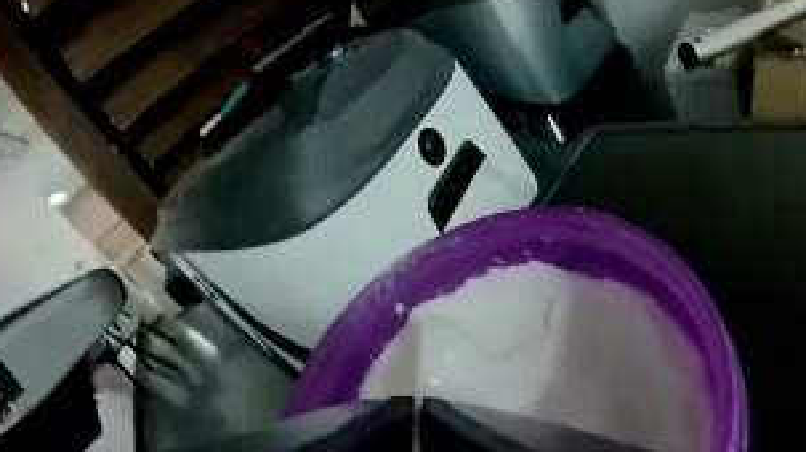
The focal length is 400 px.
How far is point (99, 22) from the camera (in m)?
0.920
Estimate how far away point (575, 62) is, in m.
0.925
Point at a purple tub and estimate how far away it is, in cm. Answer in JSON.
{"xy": [583, 240], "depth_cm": 15.9}
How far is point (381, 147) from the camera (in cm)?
48.6
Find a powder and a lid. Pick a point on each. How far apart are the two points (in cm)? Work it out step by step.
Powder: at (578, 323), depth ≈ 15.5 cm
Lid: at (312, 152), depth ≈ 44.4 cm
Difference in the image plane ≈ 21.8 cm
Depth difference = 44.4 − 15.5 = 28.9 cm
Total distance = √(difference in the image plane² + depth difference²) = √(21.8² + 28.9²) = 36.2 cm
